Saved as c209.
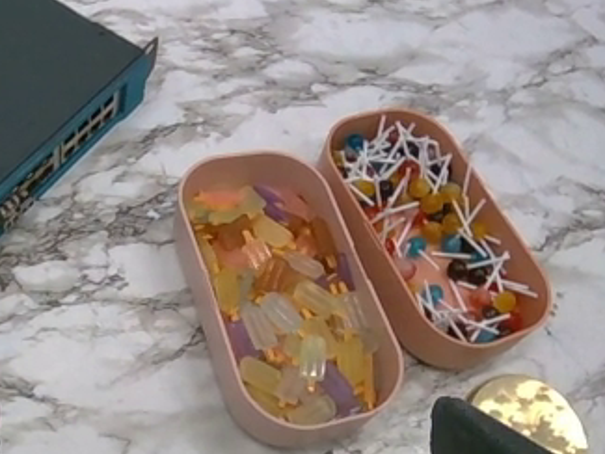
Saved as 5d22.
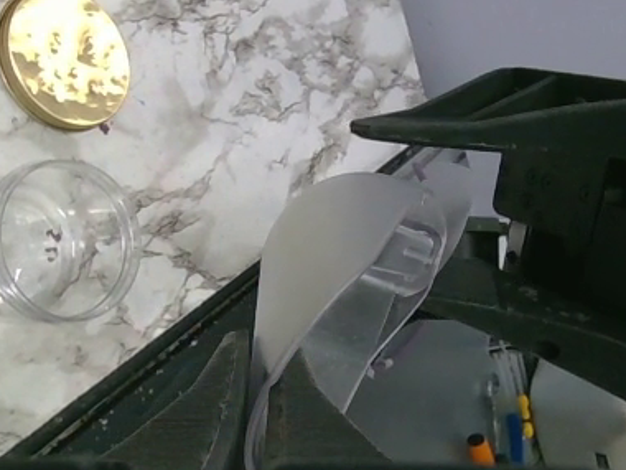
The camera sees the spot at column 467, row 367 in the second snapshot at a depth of eighty-two centimetres.
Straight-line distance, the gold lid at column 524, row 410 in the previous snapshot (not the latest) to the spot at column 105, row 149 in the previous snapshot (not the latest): thirty-three centimetres.
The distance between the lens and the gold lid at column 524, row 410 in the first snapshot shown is forty-seven centimetres.
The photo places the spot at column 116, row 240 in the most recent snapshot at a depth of forty-one centimetres.
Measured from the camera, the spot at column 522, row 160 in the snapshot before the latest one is sixty-two centimetres away.
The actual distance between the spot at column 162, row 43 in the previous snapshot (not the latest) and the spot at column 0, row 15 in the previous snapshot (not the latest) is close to thirteen centimetres.
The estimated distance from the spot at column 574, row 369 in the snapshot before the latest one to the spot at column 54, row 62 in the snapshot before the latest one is forty-one centimetres.
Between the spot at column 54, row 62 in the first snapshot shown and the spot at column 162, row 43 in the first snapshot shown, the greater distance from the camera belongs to the spot at column 162, row 43 in the first snapshot shown.
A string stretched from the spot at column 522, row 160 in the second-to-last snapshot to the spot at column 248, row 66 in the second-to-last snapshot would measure twenty-three centimetres.
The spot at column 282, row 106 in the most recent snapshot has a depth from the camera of fifty-six centimetres.
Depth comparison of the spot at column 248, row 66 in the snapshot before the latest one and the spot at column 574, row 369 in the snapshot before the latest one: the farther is the spot at column 248, row 66 in the snapshot before the latest one.
